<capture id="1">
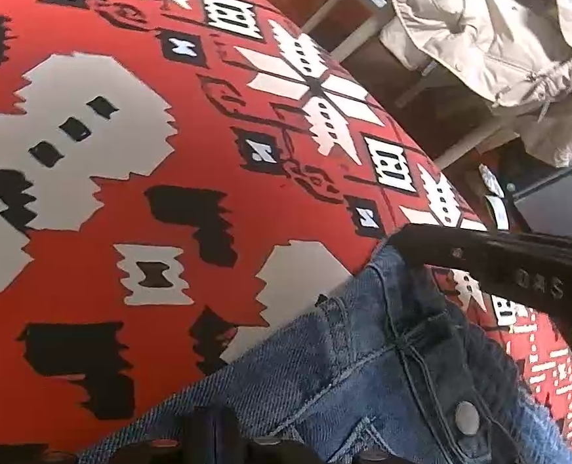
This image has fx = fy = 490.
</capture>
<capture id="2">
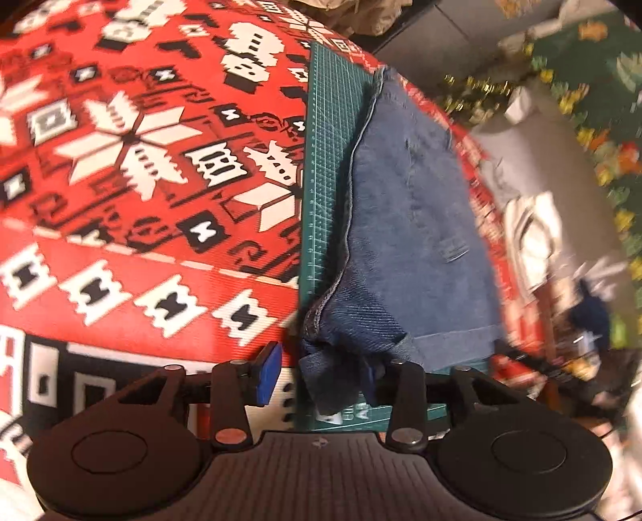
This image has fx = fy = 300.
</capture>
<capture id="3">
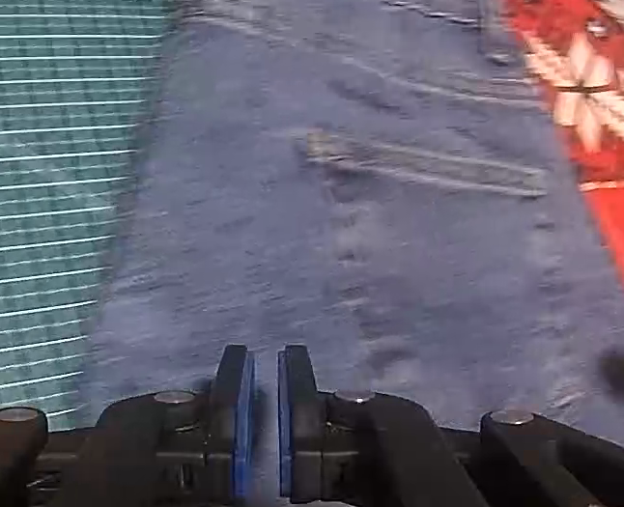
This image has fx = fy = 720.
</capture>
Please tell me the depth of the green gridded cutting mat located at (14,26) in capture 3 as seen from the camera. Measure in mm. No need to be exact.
219
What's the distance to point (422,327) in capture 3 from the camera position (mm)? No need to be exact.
229
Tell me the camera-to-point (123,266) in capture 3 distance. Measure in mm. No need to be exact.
186
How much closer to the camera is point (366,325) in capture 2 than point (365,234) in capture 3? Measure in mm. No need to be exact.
66
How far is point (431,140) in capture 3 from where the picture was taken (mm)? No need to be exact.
261
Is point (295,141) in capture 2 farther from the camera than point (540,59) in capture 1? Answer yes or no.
No.
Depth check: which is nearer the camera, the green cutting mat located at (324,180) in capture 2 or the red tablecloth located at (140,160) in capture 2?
red tablecloth
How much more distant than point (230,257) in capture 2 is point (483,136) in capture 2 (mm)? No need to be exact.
1097
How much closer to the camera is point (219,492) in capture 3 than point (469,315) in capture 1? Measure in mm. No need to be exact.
173
